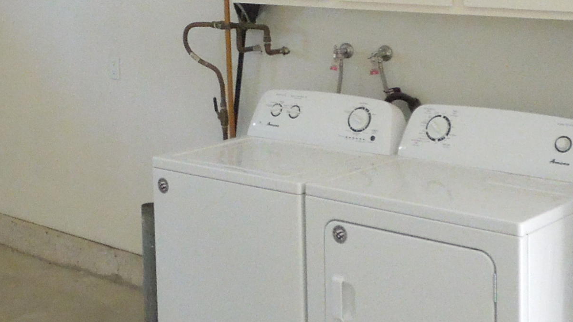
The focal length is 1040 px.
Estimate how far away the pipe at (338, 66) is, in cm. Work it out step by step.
Edge pixels: (350, 43), (336, 91)
Actual size ≈ 20.5 cm
Apparent size = √((350 − 336)² + (91 − 43)²) = 50 px
Distance from the camera = focal length × actual size / apparent size = 1040 × 20.5 / 50 = 426.4 cm
